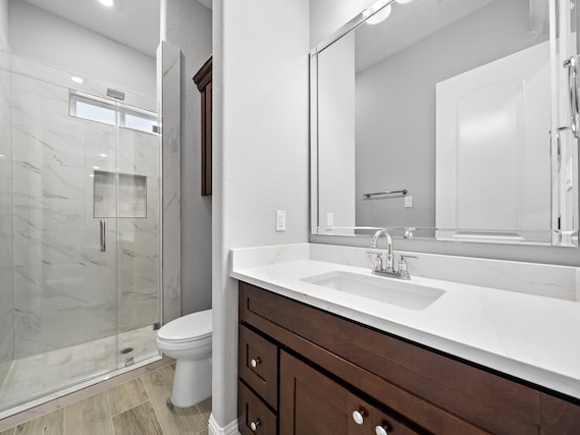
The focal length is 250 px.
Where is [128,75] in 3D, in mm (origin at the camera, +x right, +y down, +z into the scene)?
(-1835, -1608, 2732)

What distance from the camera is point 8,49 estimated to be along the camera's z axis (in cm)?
201

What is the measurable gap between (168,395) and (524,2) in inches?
102

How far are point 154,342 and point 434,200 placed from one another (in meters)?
2.33

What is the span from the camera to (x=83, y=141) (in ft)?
6.92

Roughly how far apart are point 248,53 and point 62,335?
104 inches

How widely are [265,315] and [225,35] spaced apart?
4.30ft

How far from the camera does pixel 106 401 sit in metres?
1.47

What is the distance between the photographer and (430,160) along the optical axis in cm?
116

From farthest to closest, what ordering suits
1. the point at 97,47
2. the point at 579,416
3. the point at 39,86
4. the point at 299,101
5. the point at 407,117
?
the point at 97,47 → the point at 39,86 → the point at 299,101 → the point at 407,117 → the point at 579,416

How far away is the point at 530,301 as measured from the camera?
2.63 feet

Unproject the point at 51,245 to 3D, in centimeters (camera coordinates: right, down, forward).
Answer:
(-202, 23, 201)

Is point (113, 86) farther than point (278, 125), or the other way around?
point (113, 86)

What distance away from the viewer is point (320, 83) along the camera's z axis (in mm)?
1565

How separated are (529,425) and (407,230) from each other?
0.82 meters

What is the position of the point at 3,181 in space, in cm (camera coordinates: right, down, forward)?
(-206, -26, 169)

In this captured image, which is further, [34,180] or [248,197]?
[34,180]

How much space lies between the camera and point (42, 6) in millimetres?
2192

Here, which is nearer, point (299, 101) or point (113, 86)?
point (299, 101)

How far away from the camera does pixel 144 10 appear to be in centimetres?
231

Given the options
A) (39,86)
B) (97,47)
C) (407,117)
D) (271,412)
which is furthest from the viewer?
(97,47)

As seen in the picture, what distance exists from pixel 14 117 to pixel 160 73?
113 cm

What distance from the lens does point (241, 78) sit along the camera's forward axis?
123 cm
